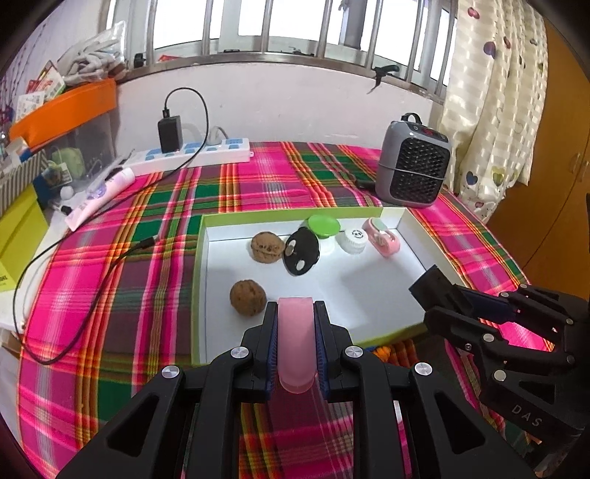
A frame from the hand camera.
Query: For the green cap at x=324, y=227, is its width over 5.9 cm? Answer yes or no.
Result: no
Query: Of the two, the plaid cloth at x=136, y=333 and the pink dispenser, which is closest to the camera?
Result: the pink dispenser
